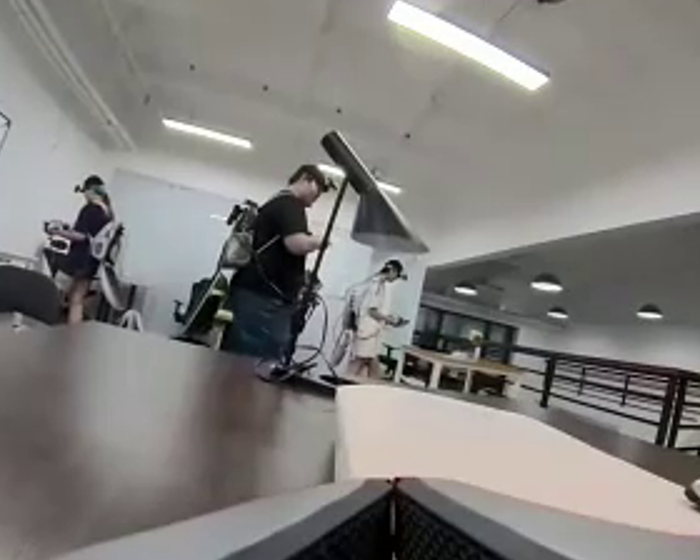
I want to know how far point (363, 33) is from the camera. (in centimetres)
339
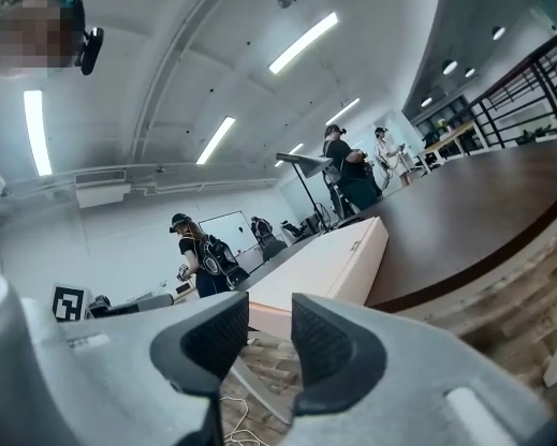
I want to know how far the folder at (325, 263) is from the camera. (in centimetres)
29
